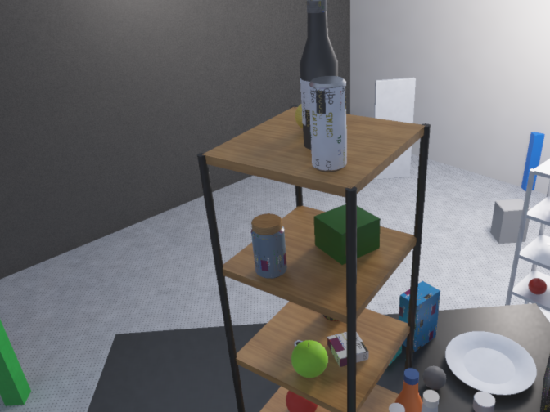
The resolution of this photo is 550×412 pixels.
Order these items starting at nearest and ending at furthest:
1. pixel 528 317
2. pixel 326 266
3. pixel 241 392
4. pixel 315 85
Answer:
pixel 315 85
pixel 326 266
pixel 241 392
pixel 528 317

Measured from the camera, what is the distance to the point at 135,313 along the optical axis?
2.755m

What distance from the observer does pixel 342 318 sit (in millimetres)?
829

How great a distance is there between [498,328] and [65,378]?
6.349ft

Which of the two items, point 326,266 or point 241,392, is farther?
point 241,392

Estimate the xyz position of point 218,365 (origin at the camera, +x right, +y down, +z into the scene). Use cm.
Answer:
(-15.8, 44.6, 140.0)

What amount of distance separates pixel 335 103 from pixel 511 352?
100.7cm

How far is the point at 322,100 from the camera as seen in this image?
27.64 inches

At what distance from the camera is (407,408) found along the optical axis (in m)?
1.048

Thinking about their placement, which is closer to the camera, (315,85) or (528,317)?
(315,85)

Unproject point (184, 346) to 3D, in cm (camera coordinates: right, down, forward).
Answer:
(-26.6, 41.3, 147.8)

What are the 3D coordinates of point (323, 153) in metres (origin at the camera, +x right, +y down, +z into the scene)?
(0.072, -0.078, 0.740)

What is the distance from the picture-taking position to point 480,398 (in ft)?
3.941

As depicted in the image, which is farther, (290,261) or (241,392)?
(241,392)

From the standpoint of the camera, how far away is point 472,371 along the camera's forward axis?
1310 mm

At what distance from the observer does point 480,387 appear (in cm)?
125.0

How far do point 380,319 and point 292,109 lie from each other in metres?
0.516

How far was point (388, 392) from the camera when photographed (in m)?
1.255

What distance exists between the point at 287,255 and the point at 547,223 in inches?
52.30

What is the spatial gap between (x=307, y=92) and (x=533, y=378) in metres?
0.971

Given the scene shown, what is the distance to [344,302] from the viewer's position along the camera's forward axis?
0.852 metres

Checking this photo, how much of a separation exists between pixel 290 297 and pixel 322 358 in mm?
186

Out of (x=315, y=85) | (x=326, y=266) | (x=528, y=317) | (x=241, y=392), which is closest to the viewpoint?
(x=315, y=85)
